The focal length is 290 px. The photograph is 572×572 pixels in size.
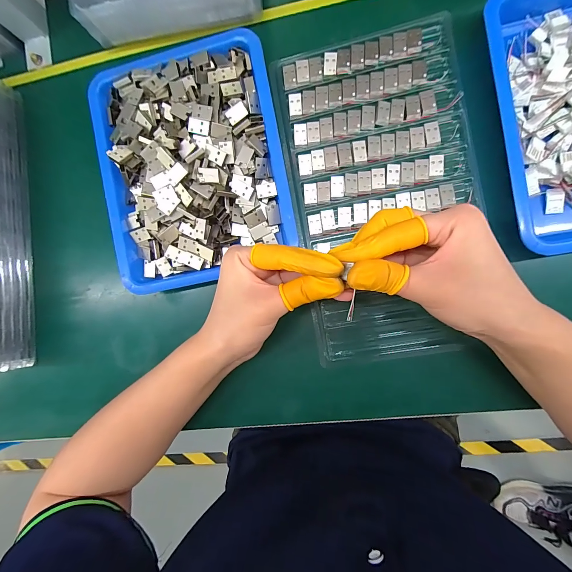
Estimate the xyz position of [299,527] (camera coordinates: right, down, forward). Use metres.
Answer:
(0.011, 0.191, 0.229)

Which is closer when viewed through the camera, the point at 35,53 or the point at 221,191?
the point at 221,191

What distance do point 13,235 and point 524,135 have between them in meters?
0.494

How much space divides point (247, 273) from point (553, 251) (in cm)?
23.9

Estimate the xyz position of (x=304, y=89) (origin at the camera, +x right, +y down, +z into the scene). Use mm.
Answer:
(18, -182, 267)

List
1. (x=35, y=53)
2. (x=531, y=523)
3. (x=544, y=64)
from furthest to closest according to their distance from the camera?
1. (x=531, y=523)
2. (x=35, y=53)
3. (x=544, y=64)

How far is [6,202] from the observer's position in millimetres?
299

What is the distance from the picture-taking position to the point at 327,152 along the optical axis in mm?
266

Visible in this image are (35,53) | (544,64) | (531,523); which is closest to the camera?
(544,64)

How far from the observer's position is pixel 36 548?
7.93 inches

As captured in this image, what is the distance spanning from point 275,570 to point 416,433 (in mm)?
255

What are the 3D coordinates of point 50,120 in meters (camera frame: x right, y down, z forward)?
(-0.268, -0.188, 0.328)

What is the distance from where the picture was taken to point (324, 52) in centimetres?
26.4

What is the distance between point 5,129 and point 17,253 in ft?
0.420

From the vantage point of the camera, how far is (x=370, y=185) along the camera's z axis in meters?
0.261

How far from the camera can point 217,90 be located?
26.0 centimetres

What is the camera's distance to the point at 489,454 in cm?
94.7

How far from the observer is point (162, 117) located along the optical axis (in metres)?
0.259

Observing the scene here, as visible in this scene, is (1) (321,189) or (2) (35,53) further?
(2) (35,53)

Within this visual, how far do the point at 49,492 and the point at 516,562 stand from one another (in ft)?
1.181

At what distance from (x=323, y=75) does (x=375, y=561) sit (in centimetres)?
38.3

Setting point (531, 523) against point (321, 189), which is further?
point (531, 523)

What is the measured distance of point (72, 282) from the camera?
33.2cm
